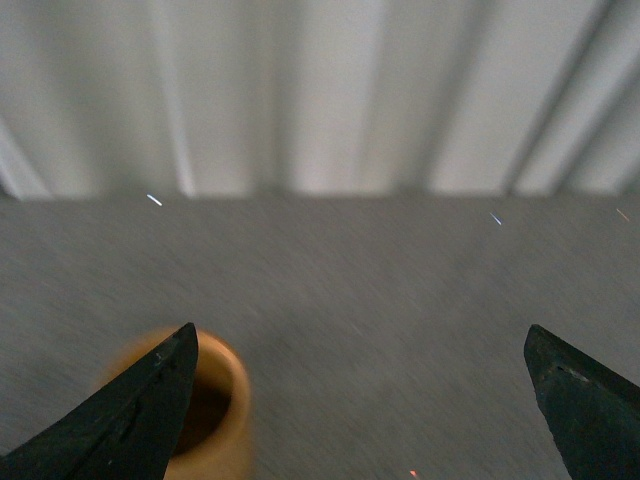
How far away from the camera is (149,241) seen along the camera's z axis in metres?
0.458

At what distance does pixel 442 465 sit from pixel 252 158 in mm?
380

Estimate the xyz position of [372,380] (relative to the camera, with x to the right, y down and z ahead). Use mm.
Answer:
(49, 126, 370)

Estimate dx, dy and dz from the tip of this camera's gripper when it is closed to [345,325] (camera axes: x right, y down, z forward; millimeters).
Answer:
(18, 60, 307)

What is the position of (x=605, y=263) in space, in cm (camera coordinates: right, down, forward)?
(36.5, 2.3, 50.4)

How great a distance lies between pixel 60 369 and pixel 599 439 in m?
0.404

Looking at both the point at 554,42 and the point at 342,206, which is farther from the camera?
the point at 342,206

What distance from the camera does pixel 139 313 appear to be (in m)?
0.395

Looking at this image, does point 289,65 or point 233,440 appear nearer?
point 233,440

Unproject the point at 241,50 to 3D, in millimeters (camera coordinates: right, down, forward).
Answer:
(-76, -189, 384)

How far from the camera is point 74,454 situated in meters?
0.060

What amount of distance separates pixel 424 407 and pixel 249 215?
296 millimetres

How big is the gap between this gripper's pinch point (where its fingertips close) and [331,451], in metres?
0.270

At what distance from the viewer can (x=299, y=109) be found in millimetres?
454

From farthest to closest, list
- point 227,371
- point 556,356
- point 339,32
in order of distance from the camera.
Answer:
point 339,32 > point 227,371 > point 556,356

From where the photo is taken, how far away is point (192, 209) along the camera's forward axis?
1.635 feet

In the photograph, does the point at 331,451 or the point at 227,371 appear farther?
the point at 331,451

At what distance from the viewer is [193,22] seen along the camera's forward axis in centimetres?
34.9

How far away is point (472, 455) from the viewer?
33.4 centimetres

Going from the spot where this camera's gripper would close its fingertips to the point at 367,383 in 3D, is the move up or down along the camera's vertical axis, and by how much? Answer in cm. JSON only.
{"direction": "down", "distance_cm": 10.5}

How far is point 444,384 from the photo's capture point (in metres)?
0.374

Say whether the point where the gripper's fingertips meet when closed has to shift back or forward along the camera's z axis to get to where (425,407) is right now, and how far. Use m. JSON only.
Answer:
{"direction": "forward", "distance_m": 0.257}

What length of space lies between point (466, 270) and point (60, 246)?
46.6 cm

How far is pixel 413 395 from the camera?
0.364 meters

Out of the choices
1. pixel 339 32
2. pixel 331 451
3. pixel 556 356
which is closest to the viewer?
pixel 556 356

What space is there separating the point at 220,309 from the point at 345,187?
0.232 m

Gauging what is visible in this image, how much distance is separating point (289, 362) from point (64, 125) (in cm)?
34.7
